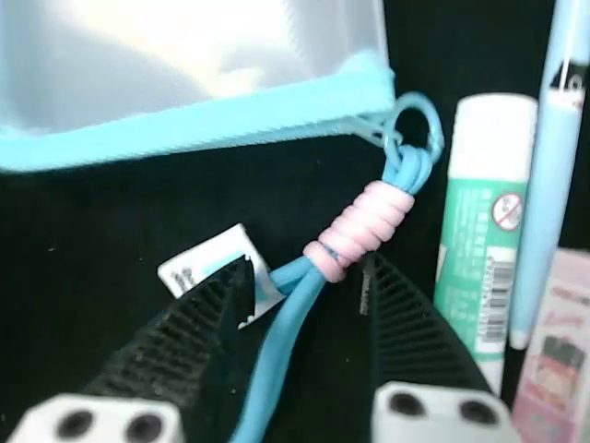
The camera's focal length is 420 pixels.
How wide does the hand have to open to take the pink wrap? (Unit: millimeters)
Answer:
16
How long is the pink wrap at its longest point? (Unit: millimeters)
Answer:
34
Report the point-to-point distance between the glue stick at (484, 231) and the pale blue pen at (553, 138). (Unit: millimeters)
Answer:
33
